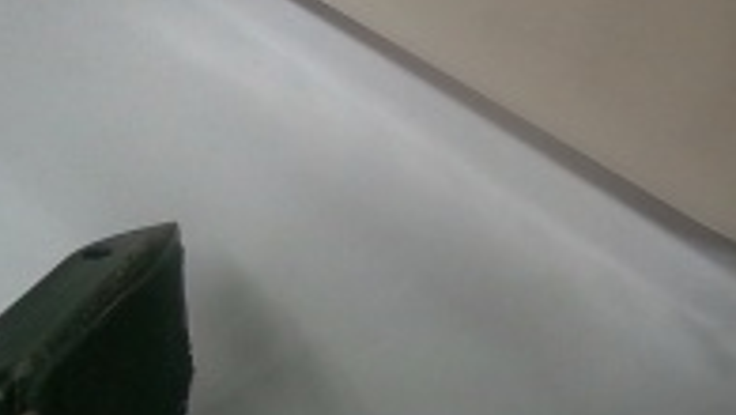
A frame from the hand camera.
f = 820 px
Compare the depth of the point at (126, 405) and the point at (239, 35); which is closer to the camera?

The point at (126, 405) is closer.

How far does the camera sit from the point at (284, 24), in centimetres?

That's 14.7 centimetres.

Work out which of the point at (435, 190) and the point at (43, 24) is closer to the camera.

The point at (435, 190) is nearer.

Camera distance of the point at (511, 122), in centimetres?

Depth: 13.5 centimetres.

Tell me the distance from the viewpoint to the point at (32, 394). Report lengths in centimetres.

Somewhere near 6.1 centimetres.

